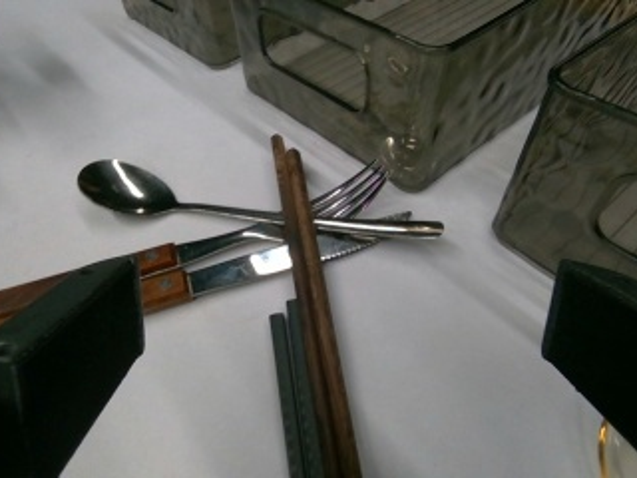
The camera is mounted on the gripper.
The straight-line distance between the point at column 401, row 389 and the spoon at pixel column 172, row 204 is 143 mm.
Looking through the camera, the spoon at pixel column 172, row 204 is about 220 mm away.
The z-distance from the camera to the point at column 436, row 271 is 190 mm.
